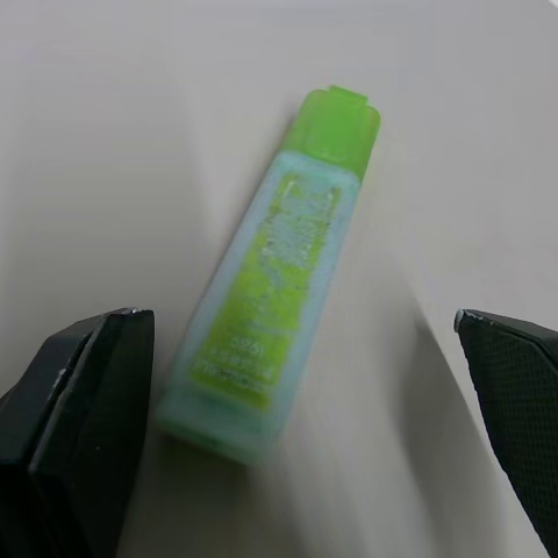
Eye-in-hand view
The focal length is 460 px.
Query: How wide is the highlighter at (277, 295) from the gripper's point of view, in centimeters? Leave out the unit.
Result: 2.5
